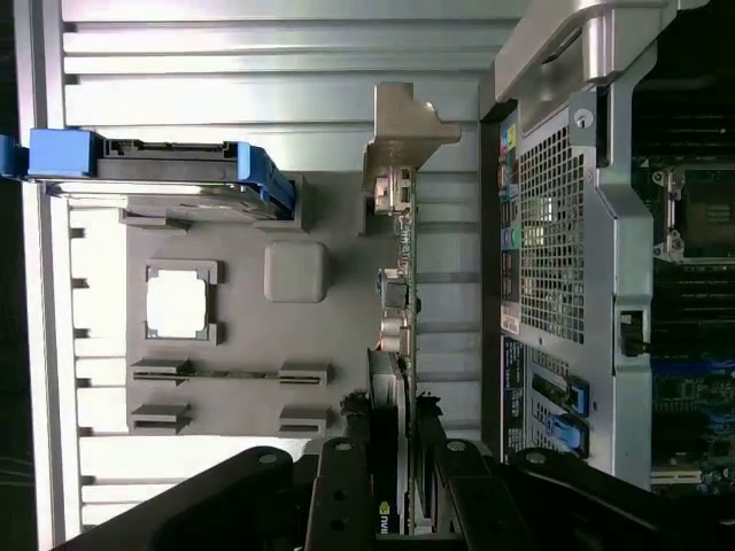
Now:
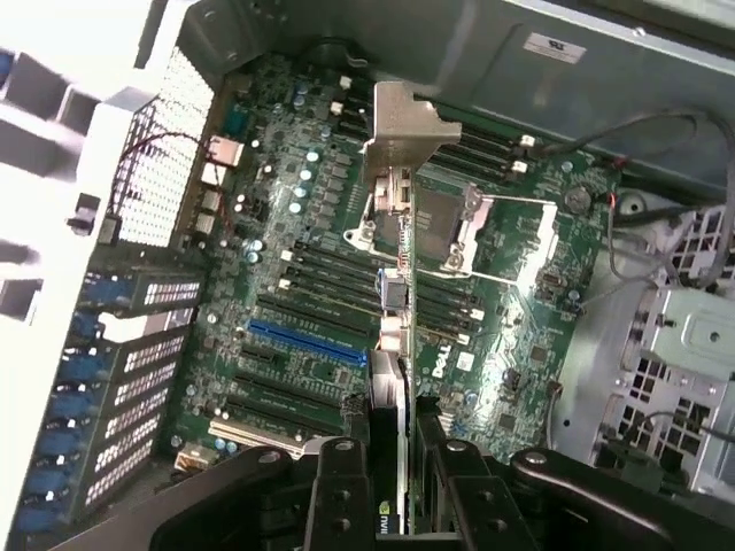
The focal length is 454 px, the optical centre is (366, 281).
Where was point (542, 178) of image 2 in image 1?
out of view
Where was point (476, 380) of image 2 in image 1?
out of view
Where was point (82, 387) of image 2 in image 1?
hidden
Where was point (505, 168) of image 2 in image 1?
out of view
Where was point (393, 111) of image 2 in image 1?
moved
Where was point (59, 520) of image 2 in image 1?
out of view
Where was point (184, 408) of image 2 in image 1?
hidden
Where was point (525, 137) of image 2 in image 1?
out of view
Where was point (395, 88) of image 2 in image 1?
moved
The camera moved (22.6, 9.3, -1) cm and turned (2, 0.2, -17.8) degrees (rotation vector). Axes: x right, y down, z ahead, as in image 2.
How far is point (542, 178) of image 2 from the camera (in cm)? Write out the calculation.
Match in image 1: out of view, so can't triangulate
Estimated depth ≈ 35.1 cm
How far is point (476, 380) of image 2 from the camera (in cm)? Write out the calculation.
Match in image 1: out of view, so can't triangulate
Estimated depth ≈ 35.1 cm
